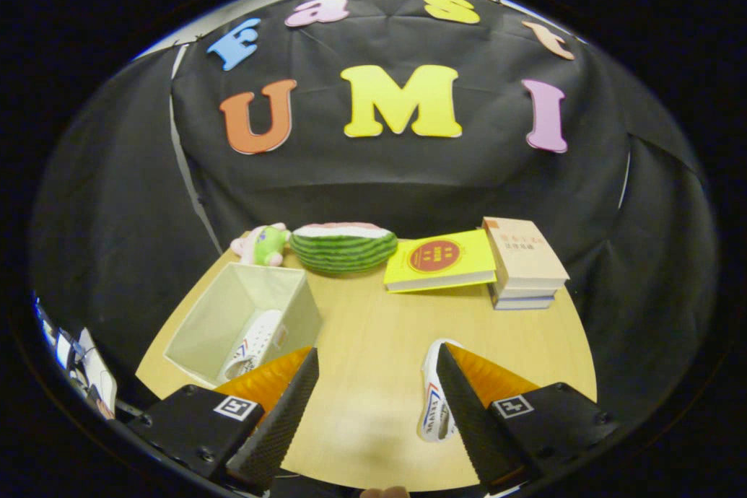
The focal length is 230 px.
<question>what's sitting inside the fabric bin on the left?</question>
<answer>a white shoe</answer>
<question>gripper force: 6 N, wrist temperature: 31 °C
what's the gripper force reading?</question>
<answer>6 N</answer>
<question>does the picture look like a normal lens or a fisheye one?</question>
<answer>fisheye, with dark rounded edges</answer>
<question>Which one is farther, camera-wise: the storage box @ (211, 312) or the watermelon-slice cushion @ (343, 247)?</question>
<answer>the watermelon-slice cushion</answer>
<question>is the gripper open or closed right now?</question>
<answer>the gripper is open, with a wide gap between its two fingers.</answer>
